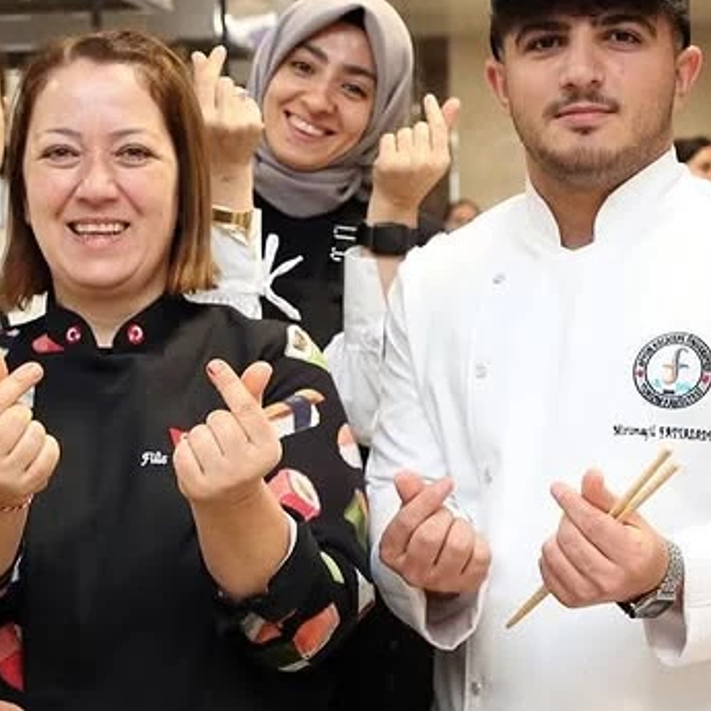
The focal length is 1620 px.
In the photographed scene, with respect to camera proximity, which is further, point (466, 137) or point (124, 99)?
point (466, 137)

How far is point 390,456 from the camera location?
5.76 ft

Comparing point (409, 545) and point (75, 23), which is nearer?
point (409, 545)

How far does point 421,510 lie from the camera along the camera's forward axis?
4.98 feet

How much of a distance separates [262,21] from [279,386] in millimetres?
4417

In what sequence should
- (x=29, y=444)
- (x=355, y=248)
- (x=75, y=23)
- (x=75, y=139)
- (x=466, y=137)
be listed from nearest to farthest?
(x=29, y=444) → (x=75, y=139) → (x=355, y=248) → (x=75, y=23) → (x=466, y=137)

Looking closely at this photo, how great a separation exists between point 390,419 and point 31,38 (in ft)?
10.3

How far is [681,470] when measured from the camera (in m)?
1.57

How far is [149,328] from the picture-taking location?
1655 millimetres

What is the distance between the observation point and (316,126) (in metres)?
2.47

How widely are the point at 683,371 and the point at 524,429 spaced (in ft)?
0.55

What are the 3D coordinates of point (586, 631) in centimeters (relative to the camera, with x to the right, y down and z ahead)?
(23, 27, 159)

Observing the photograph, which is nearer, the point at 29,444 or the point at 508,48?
the point at 29,444

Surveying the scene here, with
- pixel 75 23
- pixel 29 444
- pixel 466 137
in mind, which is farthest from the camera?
pixel 466 137

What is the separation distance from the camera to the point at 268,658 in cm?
150

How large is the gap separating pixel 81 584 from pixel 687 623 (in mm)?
565

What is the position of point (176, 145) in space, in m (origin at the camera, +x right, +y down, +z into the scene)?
(-0.19, -0.22, 1.69)

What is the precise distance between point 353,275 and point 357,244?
191 mm

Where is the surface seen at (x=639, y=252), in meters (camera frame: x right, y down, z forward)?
(0.29, -0.10, 1.64)

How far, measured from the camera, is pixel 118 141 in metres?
1.64

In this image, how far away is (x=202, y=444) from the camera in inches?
54.2

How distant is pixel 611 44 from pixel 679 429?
0.41 meters

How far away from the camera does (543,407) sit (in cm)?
163
